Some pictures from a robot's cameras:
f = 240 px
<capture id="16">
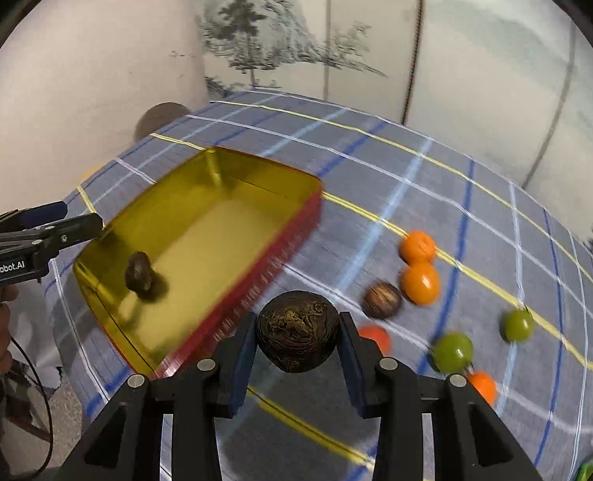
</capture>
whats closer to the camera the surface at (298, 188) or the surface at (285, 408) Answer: the surface at (285, 408)
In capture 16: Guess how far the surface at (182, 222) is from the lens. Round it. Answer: 27 centimeters
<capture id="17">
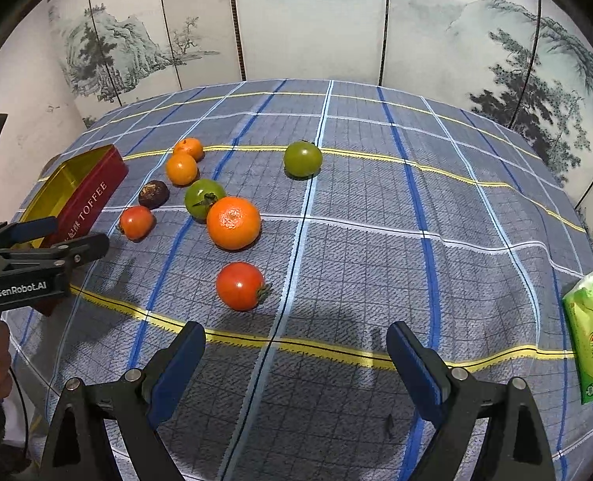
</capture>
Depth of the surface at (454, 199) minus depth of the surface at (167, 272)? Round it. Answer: 4 centimeters
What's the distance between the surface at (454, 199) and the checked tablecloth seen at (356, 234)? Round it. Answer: 13 centimeters
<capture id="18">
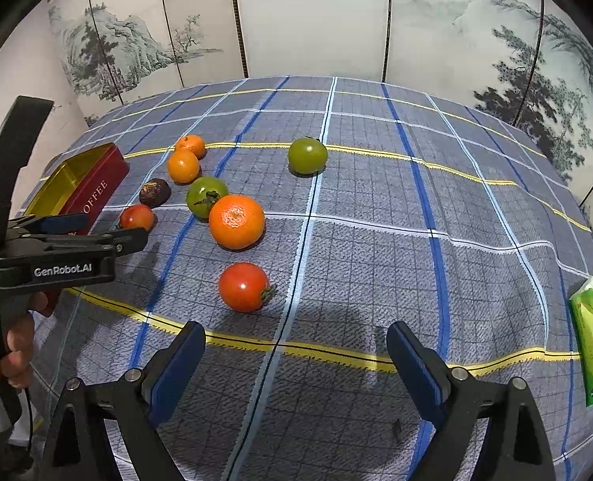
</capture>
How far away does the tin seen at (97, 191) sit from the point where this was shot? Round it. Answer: 22 centimeters
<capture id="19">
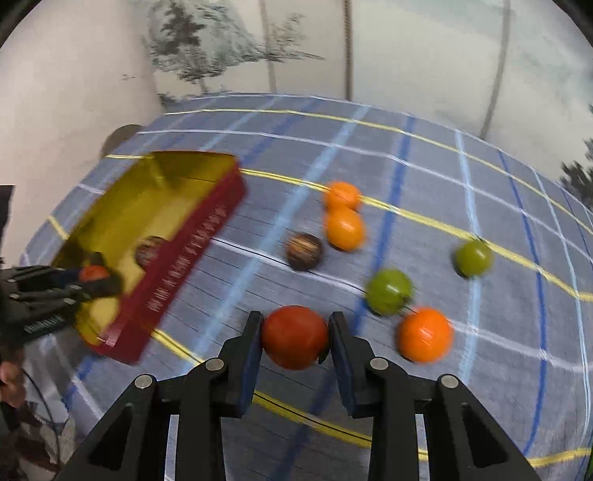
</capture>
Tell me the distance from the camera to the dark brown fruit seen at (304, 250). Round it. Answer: 20 centimeters
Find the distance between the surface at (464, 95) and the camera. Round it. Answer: 53 centimeters
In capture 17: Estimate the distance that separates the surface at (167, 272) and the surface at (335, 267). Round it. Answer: 13 centimeters
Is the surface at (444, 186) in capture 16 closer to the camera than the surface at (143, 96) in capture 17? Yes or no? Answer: yes
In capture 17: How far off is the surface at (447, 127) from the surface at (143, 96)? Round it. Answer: 148 centimeters
